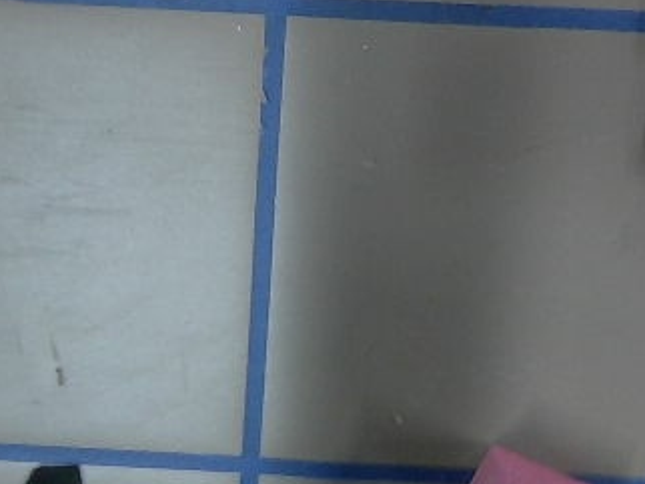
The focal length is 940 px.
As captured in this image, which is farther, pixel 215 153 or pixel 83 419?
pixel 83 419

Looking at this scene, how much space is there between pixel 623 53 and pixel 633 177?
6.0 centimetres

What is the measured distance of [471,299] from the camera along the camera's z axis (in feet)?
1.56

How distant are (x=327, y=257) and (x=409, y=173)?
0.06 meters

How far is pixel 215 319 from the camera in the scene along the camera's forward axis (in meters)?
0.47

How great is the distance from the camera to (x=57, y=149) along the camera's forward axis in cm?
45.4

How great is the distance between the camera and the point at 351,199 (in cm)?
46.2

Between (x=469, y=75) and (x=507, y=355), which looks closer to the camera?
(x=469, y=75)

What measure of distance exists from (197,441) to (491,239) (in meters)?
0.18

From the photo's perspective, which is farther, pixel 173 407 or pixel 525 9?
pixel 173 407

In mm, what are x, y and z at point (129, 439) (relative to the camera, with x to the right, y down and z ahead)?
(-102, 104, 488)

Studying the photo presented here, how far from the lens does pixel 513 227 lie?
1.531 feet

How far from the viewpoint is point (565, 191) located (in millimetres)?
463

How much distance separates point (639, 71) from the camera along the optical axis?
1.481ft

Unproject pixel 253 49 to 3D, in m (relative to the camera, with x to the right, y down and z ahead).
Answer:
(-0.033, -0.092, 0.445)

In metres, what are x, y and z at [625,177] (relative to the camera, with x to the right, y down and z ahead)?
(0.148, -0.032, 0.463)

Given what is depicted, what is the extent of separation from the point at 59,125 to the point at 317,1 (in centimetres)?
13.8

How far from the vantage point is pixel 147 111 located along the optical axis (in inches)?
17.75

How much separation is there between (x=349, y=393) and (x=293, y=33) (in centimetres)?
18.4

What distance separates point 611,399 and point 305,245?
178 mm

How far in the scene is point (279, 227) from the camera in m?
0.46
